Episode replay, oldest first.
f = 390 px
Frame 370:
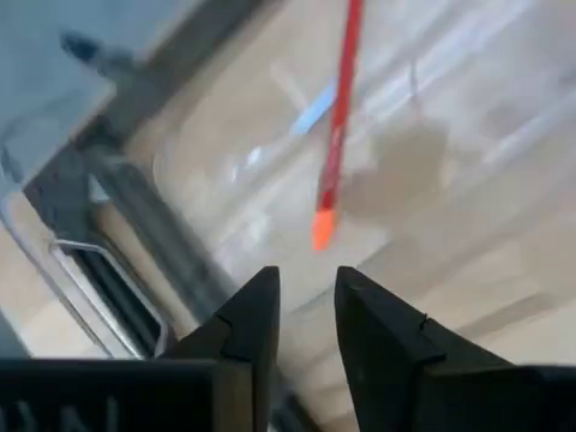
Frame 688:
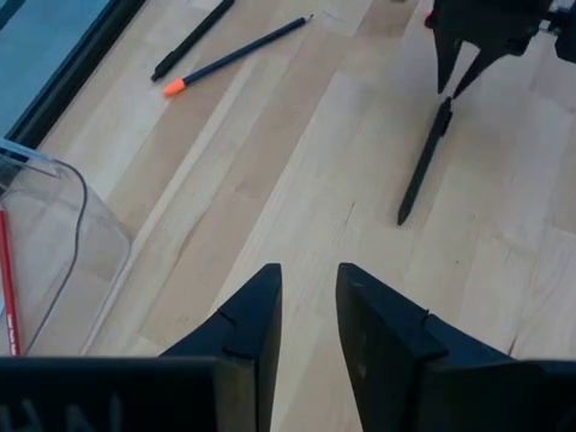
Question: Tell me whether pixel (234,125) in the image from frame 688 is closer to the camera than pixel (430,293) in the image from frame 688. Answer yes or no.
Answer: No

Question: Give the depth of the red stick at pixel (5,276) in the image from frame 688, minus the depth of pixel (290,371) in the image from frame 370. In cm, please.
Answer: 7.2 centimetres

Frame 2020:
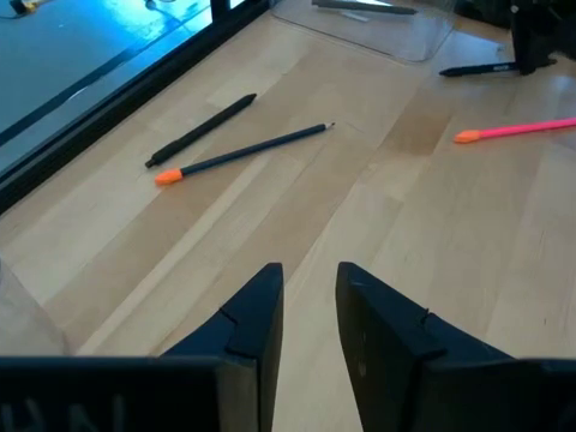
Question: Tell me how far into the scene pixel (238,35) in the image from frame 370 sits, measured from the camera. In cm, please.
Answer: 24.2 centimetres

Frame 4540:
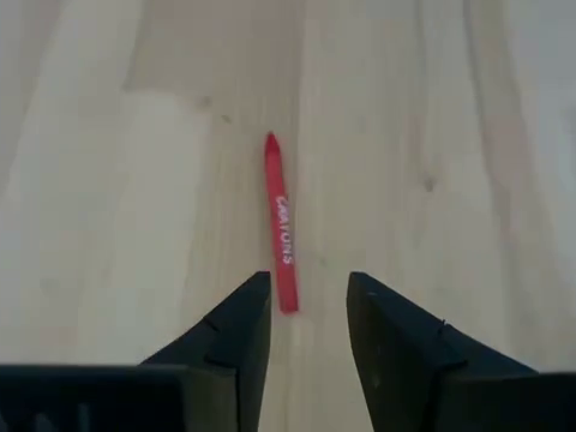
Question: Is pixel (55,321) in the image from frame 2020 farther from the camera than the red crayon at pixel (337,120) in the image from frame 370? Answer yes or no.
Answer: Yes

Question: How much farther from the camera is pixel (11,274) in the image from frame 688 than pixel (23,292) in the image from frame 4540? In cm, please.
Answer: 17.8 centimetres

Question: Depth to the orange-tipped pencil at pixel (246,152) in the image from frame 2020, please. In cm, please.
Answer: 37.5 centimetres

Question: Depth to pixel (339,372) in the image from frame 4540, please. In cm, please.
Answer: 16.3 centimetres

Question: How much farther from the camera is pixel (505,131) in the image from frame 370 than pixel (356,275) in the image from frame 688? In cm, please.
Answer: 11.3 centimetres

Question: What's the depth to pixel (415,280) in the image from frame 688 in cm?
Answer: 34.2 centimetres

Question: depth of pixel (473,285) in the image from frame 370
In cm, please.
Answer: 22.7 centimetres

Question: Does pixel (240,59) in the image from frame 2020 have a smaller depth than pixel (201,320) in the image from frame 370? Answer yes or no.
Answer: No

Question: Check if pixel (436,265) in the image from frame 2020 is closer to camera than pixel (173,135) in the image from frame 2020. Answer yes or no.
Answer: Yes

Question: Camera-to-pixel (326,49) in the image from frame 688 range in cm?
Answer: 42.4 centimetres

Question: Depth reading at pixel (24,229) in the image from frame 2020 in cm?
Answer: 31.6 centimetres

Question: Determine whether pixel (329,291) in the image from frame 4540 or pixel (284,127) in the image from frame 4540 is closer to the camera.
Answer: Pixel (329,291) in the image from frame 4540

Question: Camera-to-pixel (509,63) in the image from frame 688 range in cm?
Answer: 41.5 centimetres

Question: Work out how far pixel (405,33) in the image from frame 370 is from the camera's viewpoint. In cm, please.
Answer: 21.7 centimetres

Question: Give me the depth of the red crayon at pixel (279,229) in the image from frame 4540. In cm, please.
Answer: 18.1 centimetres

